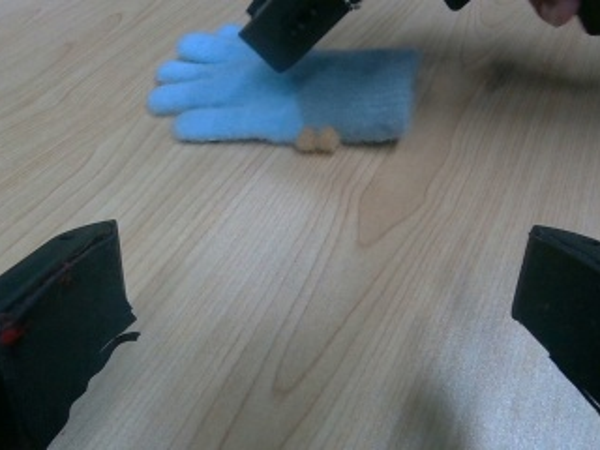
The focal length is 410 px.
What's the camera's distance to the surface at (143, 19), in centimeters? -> That's 27 centimeters.
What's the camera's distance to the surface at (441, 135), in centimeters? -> That's 18 centimeters.
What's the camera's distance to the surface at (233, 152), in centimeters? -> That's 18 centimeters.
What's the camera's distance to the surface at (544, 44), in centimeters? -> That's 23 centimeters.
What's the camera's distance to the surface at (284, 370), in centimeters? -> That's 12 centimeters.
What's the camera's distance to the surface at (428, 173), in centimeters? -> That's 17 centimeters.
